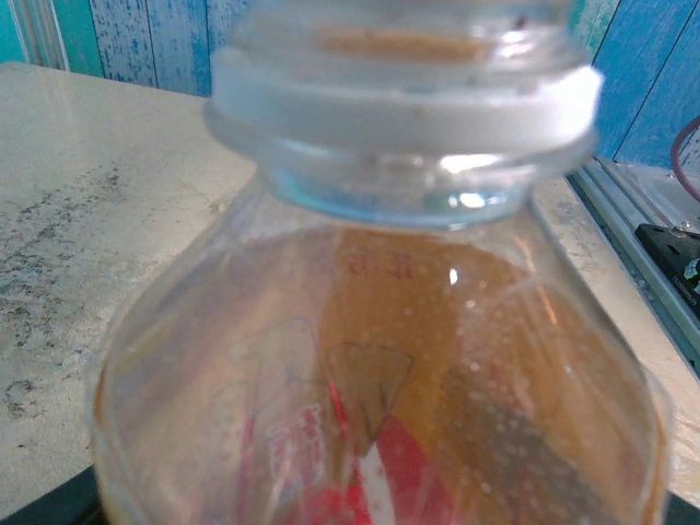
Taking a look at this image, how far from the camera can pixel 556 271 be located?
0.33 meters

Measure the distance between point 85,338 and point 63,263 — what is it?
71 mm

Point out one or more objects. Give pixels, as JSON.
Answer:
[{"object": "bottle", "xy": [383, 383]}]

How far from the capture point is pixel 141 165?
375 mm

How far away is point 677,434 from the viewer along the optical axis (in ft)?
0.74

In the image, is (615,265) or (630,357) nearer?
(630,357)

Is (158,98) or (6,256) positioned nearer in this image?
(6,256)

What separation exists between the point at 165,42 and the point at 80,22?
122 millimetres

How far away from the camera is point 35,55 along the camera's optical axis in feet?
1.90

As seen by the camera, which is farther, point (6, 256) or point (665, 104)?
point (665, 104)

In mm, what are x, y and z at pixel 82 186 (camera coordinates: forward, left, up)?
(332, 212, 60)

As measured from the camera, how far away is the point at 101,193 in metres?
0.33

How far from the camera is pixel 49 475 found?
0.538 feet

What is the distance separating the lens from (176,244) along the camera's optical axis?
291 millimetres

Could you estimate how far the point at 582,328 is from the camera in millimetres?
265

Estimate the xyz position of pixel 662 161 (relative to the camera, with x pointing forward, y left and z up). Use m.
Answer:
(0.576, -0.424, 0.139)

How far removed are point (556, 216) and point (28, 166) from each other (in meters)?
0.47

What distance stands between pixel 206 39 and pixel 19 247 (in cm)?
41.3
